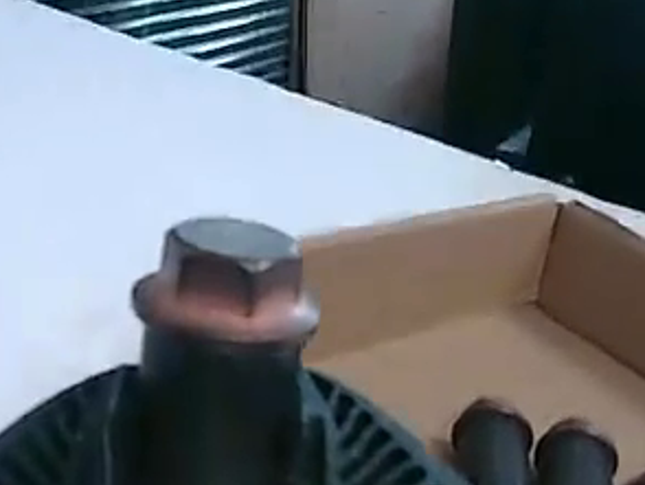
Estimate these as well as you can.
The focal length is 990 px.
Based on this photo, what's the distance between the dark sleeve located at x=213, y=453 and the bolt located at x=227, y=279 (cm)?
approx. 2.1 cm

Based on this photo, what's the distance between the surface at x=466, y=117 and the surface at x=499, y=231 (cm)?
approx. 124.3 cm

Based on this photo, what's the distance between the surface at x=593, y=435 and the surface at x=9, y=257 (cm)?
approx. 18.7 cm

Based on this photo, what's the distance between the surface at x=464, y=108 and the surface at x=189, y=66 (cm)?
approx. 105.7 cm

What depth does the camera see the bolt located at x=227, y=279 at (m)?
approx. 0.112 m

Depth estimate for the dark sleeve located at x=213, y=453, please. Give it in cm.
approx. 11.6 cm

